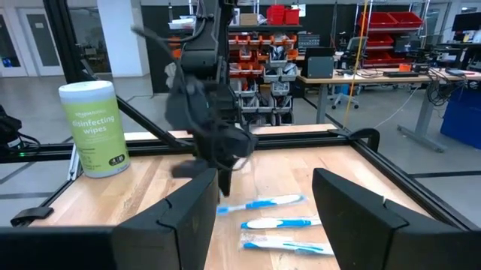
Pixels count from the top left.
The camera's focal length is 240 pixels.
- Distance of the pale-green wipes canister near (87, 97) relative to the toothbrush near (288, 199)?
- Roughly 18.1 inches in a straight line.
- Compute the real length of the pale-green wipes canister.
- It comes to about 8.6 inches.
